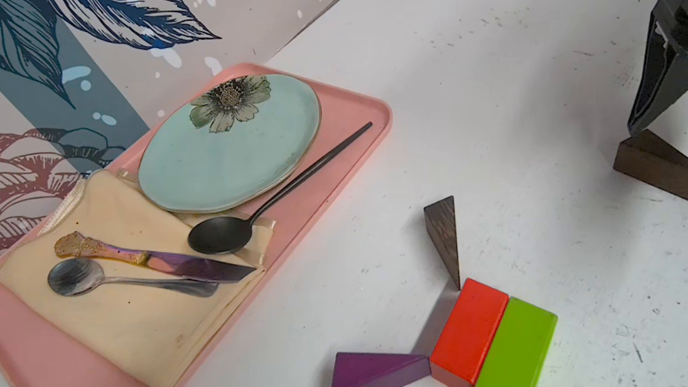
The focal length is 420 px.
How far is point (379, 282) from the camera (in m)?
0.332
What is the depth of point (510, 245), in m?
0.328
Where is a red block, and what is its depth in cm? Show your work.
Location: (467, 335)
Opposite edges: (444, 328), (490, 345)
Apparent size = √((490 − 444)² + (345 − 328)²) = 49 px
Physical size ≈ 2.9 cm
Depth = focal length × physical size / apparent size = 420 × 2.9 / 49 = 24.9 cm
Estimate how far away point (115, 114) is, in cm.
48.4
